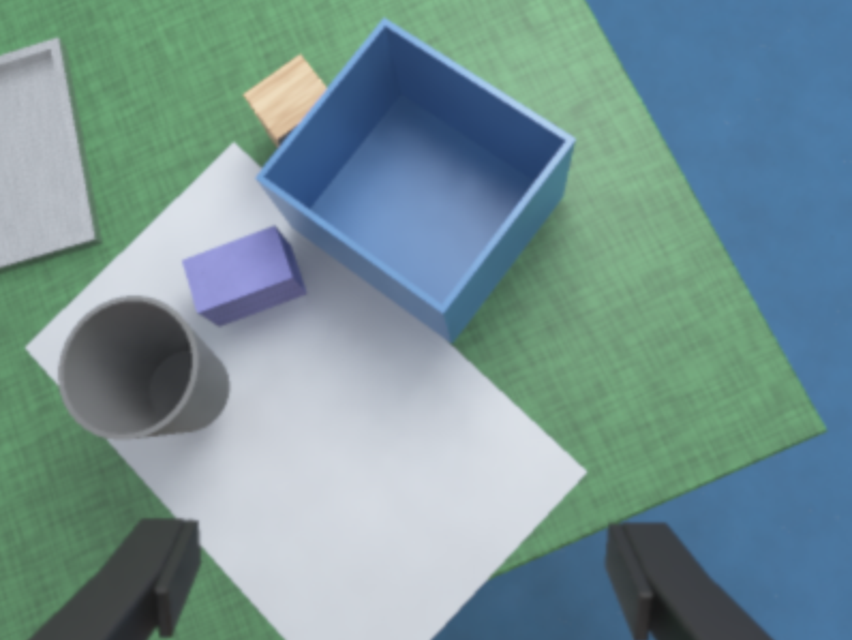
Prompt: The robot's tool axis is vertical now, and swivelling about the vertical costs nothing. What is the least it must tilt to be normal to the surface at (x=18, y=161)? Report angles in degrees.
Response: 0

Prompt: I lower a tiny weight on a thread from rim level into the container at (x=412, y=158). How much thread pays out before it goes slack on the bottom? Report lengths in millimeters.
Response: 88

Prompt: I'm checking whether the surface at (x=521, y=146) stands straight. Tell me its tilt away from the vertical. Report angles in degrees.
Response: 0

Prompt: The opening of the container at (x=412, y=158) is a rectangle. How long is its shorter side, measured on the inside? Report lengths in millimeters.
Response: 115

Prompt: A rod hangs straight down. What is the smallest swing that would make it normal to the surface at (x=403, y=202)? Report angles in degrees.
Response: 0

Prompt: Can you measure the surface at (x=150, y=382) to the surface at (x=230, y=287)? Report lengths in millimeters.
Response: 91

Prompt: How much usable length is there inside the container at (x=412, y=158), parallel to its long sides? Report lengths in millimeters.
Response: 128

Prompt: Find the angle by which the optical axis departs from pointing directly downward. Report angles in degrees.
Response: 13

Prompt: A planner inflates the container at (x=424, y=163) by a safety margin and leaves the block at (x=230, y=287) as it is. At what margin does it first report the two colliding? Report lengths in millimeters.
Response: 10

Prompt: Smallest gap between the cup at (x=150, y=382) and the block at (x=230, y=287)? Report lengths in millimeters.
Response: 12

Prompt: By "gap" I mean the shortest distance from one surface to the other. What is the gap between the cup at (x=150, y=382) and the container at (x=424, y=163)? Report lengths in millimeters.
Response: 87

